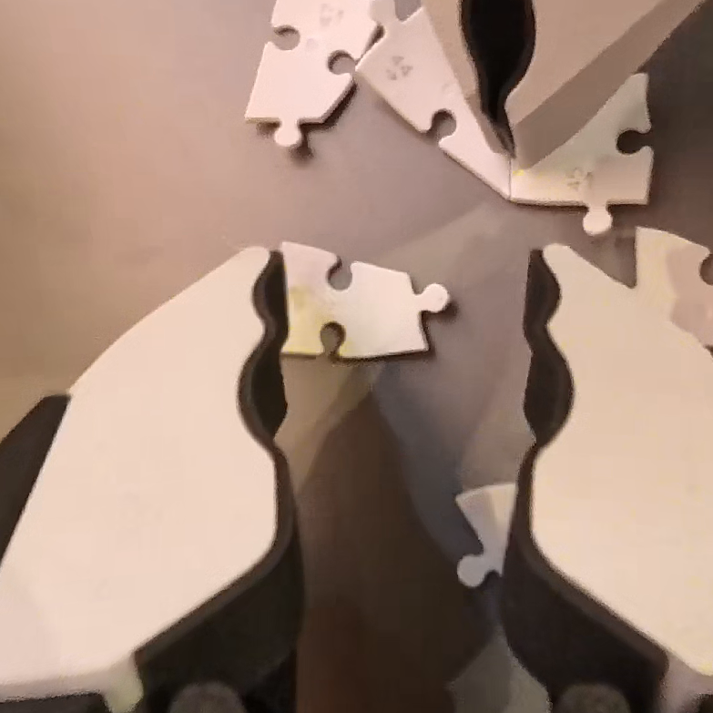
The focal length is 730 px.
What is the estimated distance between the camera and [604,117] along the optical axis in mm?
143

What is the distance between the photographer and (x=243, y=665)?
75 millimetres

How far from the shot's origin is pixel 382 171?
0.153 metres

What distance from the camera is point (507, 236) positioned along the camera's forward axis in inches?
5.86

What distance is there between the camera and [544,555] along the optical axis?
71mm
